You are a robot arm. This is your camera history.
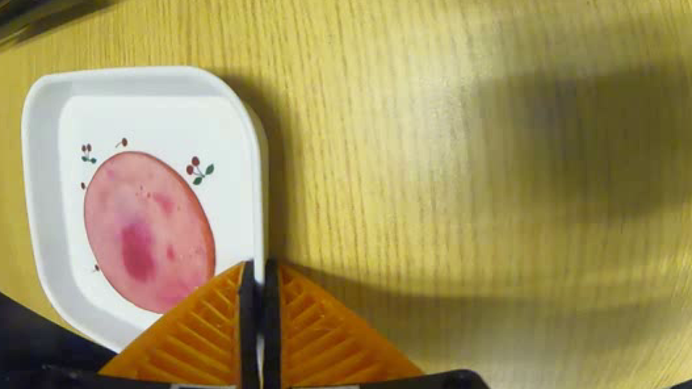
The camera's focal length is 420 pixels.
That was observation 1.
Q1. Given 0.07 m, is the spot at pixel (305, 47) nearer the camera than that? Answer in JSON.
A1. {"answer": false}

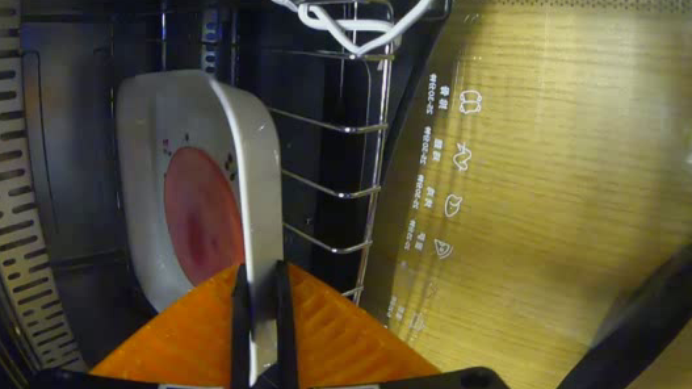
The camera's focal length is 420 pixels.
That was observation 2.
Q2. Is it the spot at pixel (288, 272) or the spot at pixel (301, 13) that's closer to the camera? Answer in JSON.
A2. {"answer": "spot at pixel (301, 13)"}

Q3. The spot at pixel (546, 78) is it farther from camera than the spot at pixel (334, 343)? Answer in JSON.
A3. {"answer": true}

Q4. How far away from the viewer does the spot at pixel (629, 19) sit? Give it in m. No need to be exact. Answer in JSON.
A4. {"answer_m": 0.11}

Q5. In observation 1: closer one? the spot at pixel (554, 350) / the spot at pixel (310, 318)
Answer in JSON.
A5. {"answer": "spot at pixel (310, 318)"}

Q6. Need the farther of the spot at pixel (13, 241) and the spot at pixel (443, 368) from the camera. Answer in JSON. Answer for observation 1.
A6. {"answer": "spot at pixel (13, 241)"}

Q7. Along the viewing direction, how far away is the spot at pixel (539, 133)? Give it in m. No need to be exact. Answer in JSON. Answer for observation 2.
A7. {"answer_m": 0.14}

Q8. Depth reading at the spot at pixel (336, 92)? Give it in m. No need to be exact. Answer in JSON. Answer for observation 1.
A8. {"answer_m": 0.14}

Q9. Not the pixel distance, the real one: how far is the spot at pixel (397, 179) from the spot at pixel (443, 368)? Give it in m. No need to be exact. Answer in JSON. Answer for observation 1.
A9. {"answer_m": 0.10}

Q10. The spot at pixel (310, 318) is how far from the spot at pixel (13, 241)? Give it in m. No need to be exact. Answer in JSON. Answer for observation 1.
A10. {"answer_m": 0.26}

